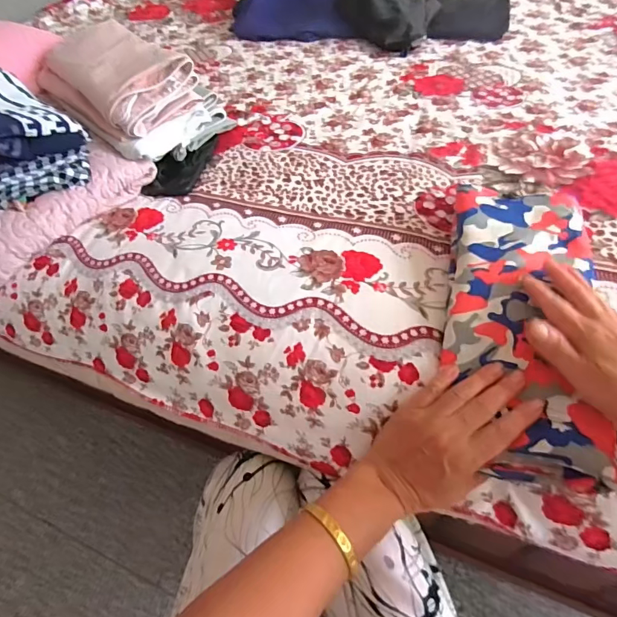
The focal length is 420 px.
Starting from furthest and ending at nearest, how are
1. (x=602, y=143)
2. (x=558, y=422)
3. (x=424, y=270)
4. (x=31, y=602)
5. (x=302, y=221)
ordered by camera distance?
(x=31, y=602) > (x=602, y=143) > (x=302, y=221) > (x=424, y=270) > (x=558, y=422)

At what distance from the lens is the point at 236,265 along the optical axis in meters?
0.481

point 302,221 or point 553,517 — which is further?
point 302,221

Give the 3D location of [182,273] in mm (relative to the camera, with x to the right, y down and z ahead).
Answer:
(-148, -42, 477)

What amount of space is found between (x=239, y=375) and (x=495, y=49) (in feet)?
2.637

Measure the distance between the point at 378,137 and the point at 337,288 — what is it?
322mm

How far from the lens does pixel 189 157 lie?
632 mm

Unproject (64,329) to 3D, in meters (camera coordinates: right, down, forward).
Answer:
(-0.294, 0.025, 0.484)

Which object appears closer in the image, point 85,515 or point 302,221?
point 302,221

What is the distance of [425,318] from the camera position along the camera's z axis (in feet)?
1.432

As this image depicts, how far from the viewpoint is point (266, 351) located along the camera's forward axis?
0.426m

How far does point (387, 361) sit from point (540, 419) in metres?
0.125

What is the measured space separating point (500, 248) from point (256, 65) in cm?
63.7

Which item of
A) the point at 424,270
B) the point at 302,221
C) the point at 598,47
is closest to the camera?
the point at 424,270

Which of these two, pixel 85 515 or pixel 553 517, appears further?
pixel 85 515

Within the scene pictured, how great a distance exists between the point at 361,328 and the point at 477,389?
0.115 metres

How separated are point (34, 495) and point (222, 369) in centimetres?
65.8

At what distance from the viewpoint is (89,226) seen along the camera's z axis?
21.17 inches

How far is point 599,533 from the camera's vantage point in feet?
1.222

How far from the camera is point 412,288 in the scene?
461 mm

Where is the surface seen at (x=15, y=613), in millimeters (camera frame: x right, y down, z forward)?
(-492, 508, 698)

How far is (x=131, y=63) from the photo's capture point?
0.564 meters

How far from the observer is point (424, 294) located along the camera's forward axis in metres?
0.455
